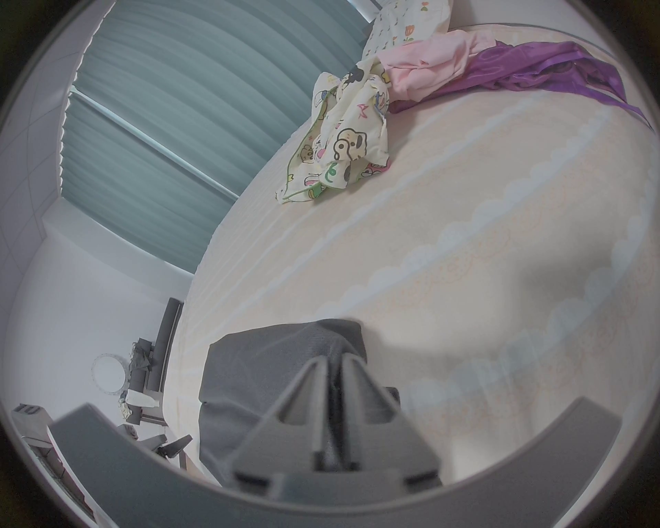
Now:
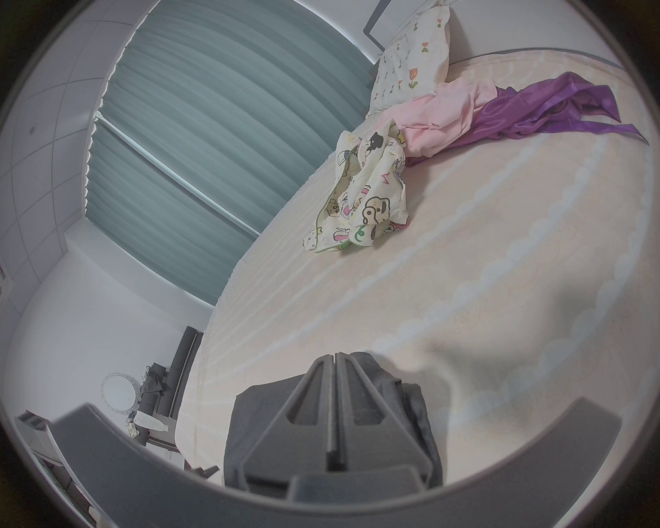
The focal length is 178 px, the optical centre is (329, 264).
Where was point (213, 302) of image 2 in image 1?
[194, 270]
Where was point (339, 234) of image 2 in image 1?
[311, 179]
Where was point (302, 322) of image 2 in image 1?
[269, 278]
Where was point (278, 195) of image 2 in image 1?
[259, 156]
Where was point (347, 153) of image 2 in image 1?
[324, 93]
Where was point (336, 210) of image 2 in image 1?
[311, 157]
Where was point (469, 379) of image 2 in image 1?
[458, 343]
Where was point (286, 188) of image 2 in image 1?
[268, 148]
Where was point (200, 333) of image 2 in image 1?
[182, 303]
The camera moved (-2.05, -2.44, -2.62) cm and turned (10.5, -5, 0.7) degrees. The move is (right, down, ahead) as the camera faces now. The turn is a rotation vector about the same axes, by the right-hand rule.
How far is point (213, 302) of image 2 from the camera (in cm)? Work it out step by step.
Same point in image 1: (194, 270)
Lens distortion: too large to triangulate
Estimated depth ≈ 234.0 cm
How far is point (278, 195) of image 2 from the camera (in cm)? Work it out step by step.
Same point in image 1: (259, 156)
Lens distortion: too large to triangulate
Estimated depth ≈ 149.6 cm
